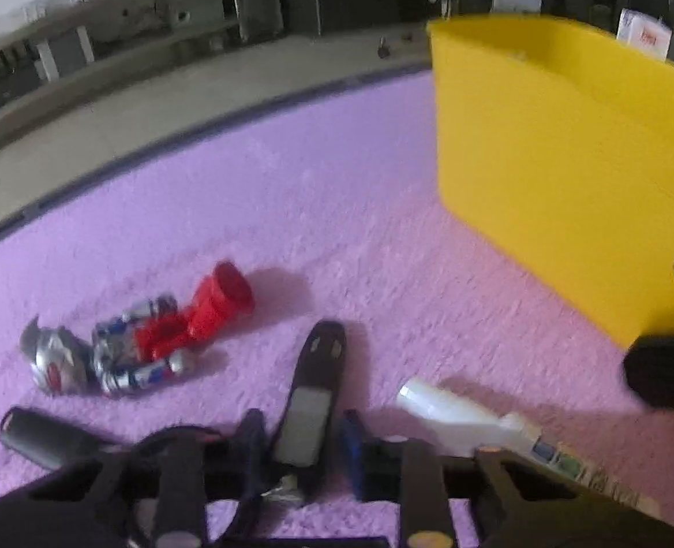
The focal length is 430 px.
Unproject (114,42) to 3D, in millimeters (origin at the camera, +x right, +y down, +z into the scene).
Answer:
(-1072, -1194, 1705)

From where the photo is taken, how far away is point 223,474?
9.3 cm

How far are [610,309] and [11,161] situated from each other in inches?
77.05

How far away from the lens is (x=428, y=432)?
0.533ft

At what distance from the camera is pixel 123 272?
0.781ft

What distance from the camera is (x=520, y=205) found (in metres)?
0.20

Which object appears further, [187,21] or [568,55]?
[187,21]

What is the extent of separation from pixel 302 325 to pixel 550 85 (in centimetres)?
16.0

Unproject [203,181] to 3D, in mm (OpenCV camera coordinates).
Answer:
(-99, -71, 306)

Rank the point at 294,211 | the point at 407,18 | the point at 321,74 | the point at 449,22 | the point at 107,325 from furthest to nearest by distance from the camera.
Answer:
the point at 407,18 → the point at 321,74 → the point at 294,211 → the point at 449,22 → the point at 107,325

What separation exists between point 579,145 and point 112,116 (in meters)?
1.78

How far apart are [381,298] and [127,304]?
13.9 cm

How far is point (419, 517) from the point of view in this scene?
6.4 centimetres

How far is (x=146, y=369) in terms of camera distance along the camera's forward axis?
17.3 cm

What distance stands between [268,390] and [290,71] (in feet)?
5.70

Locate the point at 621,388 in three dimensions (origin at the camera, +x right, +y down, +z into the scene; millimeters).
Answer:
(140, 52, 170)

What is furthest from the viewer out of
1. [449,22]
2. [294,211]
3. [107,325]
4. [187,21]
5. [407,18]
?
[407,18]

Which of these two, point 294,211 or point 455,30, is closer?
point 455,30

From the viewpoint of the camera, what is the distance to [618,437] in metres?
0.15

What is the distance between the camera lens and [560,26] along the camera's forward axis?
26.8cm

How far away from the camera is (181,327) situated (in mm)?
194

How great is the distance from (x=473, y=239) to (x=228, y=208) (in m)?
0.16

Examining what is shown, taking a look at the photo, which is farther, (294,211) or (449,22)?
(294,211)
